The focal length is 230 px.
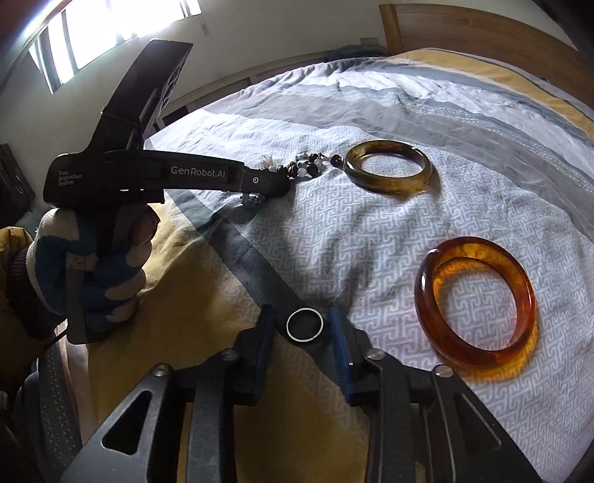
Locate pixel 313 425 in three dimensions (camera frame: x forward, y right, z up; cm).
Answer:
(7.7, 0.5, -7.3)

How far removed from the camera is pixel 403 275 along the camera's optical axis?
0.109m

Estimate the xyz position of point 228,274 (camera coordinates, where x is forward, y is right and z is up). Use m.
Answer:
(0.141, -0.047, -0.013)

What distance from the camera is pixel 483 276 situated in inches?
3.82

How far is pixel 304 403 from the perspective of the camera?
85 mm

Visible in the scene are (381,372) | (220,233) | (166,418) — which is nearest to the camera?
(166,418)

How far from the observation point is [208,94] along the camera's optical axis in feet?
3.407

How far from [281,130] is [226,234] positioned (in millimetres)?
203

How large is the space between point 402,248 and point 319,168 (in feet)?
0.354

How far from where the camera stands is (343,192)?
161 millimetres

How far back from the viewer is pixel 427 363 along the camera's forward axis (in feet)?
0.261

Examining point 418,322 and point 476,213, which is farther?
point 476,213

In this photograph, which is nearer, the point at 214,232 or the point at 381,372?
the point at 381,372

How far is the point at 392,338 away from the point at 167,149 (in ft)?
1.627

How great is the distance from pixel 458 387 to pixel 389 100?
41.5 cm

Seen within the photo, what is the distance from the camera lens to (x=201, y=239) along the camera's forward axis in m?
0.169

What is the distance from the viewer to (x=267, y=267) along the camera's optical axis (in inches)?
5.39
